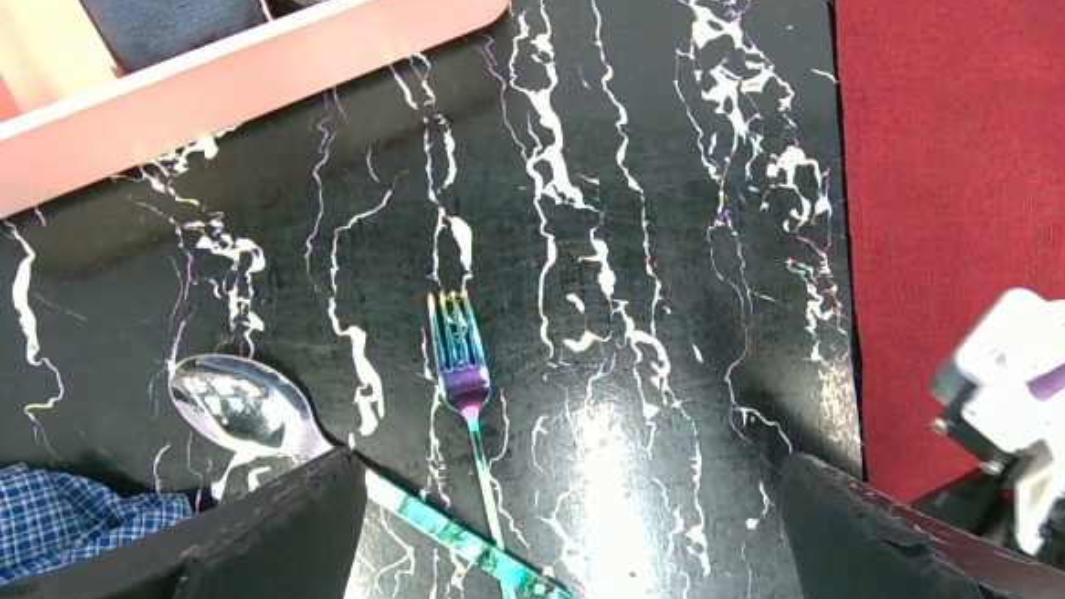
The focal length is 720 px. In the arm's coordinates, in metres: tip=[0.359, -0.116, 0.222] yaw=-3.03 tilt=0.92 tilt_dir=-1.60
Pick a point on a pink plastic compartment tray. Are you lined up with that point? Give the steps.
Pink plastic compartment tray: pixel (63, 145)
Spot straight below the gripper: (503, 432)
Offset right in the image ≈ -0.175 m
Offset up in the image ≈ 0.111 m
Image right, in the arm's axes = (cos(yaw), sin(yaw)) = (cos(-3.03), sin(-3.03)) = (-0.994, -0.111)
Image up, in the arm's axes = (-sin(yaw), cos(yaw)) = (0.111, -0.994)
Move = offset right × image right + offset up × image up = -0.175 × (-0.994, -0.111) + 0.111 × (0.111, -0.994) = (0.186, -0.091) m
Target = tip + move = (0.359, -0.116) + (0.186, -0.091) = (0.545, -0.207) m
Distance to move = √(0.186² + (-0.091)²) = 0.207 m
Lined up (within 0.02 m)? 0.207 ≥ 0.02, so no
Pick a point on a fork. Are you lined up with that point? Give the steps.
Fork: pixel (464, 380)
Spot straight below the gripper: (503, 432)
Offset right in the image ≈ -0.019 m
Offset up in the image ≈ 0.026 m
Image right, in the arm's axes = (cos(yaw), sin(yaw)) = (cos(-3.03), sin(-3.03)) = (-0.994, -0.111)
Image up, in the arm's axes = (-sin(yaw), cos(yaw)) = (0.111, -0.994)
Move = offset right × image right + offset up × image up = -0.019 × (-0.994, -0.111) + 0.026 × (0.111, -0.994) = (0.022, -0.024) m
Target = tip + move = (0.359, -0.116) + (0.022, -0.024) = (0.381, -0.140) m
Distance to move = √(0.022² + (-0.024)²) = 0.033 m
Lined up (within 0.02 m)? 0.033 ≥ 0.02, so no
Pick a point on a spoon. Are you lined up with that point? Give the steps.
Spoon: pixel (232, 399)
Spot straight below the gripper: (503, 432)
Offset right in the image ≈ -0.119 m
Offset up in the image ≈ 0.015 m
Image right, in the arm's axes = (cos(yaw), sin(yaw)) = (cos(-3.03), sin(-3.03)) = (-0.994, -0.111)
Image up, in the arm's axes = (-sin(yaw), cos(yaw)) = (0.111, -0.994)
Move = offset right × image right + offset up × image up = -0.119 × (-0.994, -0.111) + 0.015 × (0.111, -0.994) = (0.120, -0.002) m
Target = tip + move = (0.359, -0.116) + (0.120, -0.002) = (0.479, -0.118) m
Distance to move = √(0.120² + (-0.002)²) = 0.120 m
Lined up (within 0.02 m)? 0.120 ≥ 0.02, so no
